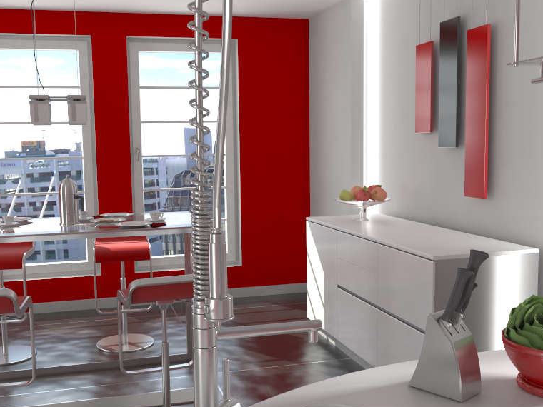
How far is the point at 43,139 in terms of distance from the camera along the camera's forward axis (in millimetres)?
5480

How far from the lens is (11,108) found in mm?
5382

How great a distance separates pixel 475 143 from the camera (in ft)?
12.6

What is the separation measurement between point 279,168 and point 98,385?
2866 mm

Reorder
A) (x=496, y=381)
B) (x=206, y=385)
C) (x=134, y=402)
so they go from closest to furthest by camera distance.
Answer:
1. (x=206, y=385)
2. (x=496, y=381)
3. (x=134, y=402)

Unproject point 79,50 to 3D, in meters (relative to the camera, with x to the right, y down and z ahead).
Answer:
(-1.68, -1.34, 5.49)

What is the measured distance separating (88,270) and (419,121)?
3189mm

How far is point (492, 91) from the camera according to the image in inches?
148

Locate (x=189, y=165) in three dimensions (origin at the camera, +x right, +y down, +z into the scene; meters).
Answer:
(-0.76, -0.36, 5.88)

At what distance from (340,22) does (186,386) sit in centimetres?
318

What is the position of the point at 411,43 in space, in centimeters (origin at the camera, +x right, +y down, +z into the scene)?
(100, -114, 460)

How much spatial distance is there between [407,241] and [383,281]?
27 cm

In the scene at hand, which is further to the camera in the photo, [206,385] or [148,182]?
[148,182]

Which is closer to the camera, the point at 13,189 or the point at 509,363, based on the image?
the point at 509,363

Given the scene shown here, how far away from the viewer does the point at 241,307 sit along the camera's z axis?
5.62 metres

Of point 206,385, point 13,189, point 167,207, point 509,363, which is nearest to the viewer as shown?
point 206,385

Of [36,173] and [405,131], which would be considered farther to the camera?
[36,173]

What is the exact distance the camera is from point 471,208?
3.99 metres

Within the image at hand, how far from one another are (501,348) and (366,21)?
3.02 meters

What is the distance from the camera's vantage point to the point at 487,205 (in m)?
3.84

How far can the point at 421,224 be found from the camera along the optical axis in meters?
4.35

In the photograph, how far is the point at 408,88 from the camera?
4.67 metres

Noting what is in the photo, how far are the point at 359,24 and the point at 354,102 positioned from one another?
615 mm
